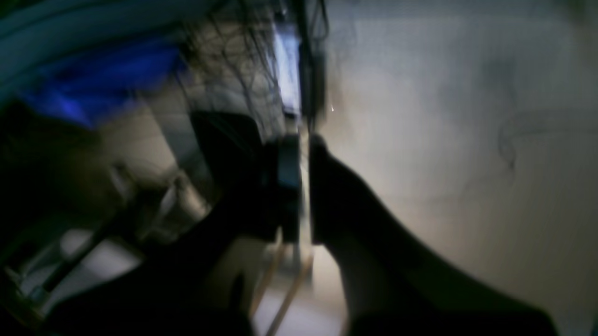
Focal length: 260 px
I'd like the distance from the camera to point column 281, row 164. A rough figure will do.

About 92 mm

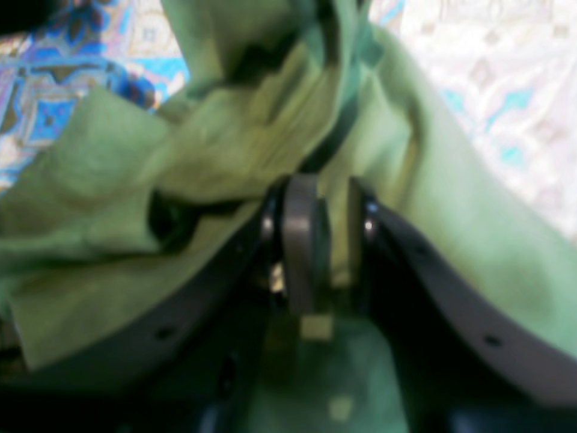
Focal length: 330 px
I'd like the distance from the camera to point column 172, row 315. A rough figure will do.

About 65 mm

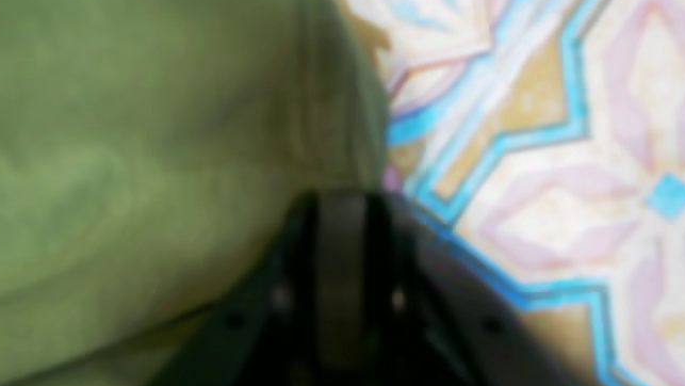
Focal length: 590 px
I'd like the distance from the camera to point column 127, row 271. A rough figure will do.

About 123 mm

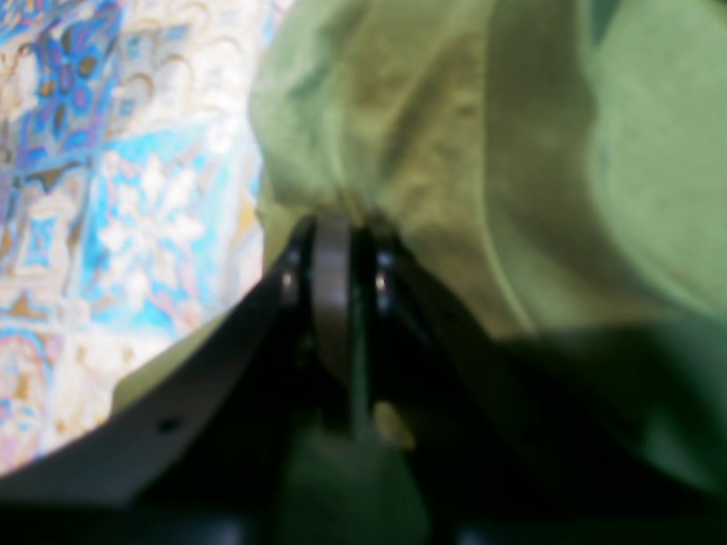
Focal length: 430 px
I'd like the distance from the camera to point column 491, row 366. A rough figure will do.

About 69 mm

